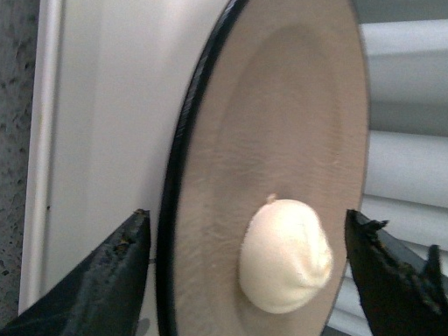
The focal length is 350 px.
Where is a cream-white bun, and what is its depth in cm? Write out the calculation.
Pixel: (285, 256)
Edge pixels: (272, 312), (301, 202)
Span in the image = √((301 - 272)² + (312 - 202)²) = 114 px
Real span ≈ 5.4 cm
Distance from the camera = focal length × real span / span in the image = 350 × 5.4 / 114 = 16.6 cm
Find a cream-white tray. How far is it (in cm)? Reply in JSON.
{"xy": [101, 102], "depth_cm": 12.4}
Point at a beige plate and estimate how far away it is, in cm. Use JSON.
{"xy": [283, 111], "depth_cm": 19.3}
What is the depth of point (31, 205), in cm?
10.8
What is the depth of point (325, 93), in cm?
22.6
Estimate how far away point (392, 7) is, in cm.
36.3
